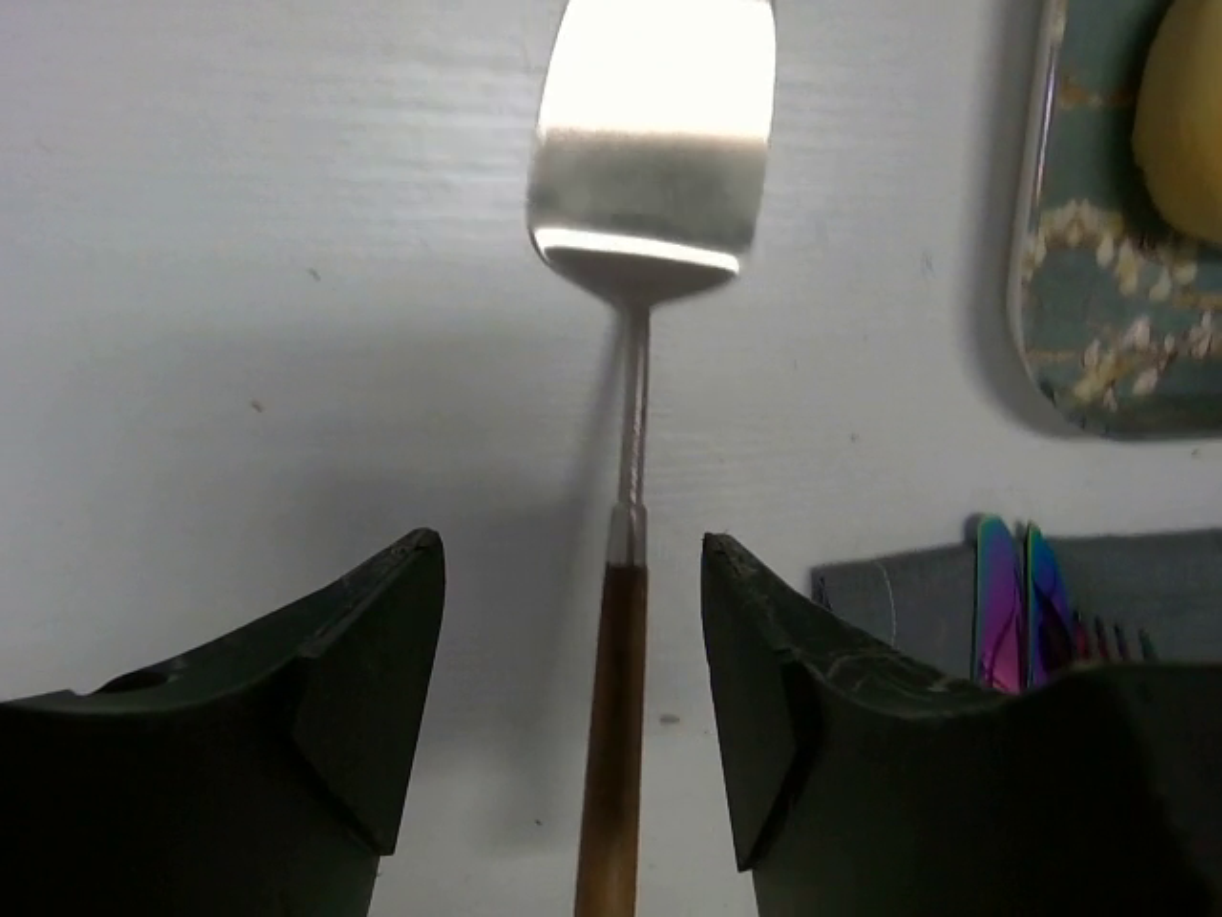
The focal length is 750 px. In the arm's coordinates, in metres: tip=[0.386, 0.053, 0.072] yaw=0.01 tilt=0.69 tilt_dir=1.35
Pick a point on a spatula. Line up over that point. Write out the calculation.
Spatula: at (640, 191)
Going straight down, the gripper lands at: (540, 482)
Gap right in the image: about 0.027 m
Gap up in the image: about 0.076 m
Image right, in the arm's axes = (cos(yaw), sin(yaw)) = (cos(0.01), sin(0.01)) = (1.000, 0.010)
Image up, in the arm's axes = (-sin(yaw), cos(yaw)) = (-0.010, 1.000)
Move = gap right * image right + gap up * image up = 0.027 * (1.000, 0.010) + 0.076 * (-0.010, 1.000) = (0.026, 0.076) m
Goal = tip + move = (0.386, 0.053) + (0.026, 0.076) = (0.412, 0.129) m
Length of the move = sqrt(0.026^2 + 0.076^2) = 0.080 m
Lined up already (within 0.02 m)? 0.080 >= 0.02, so no
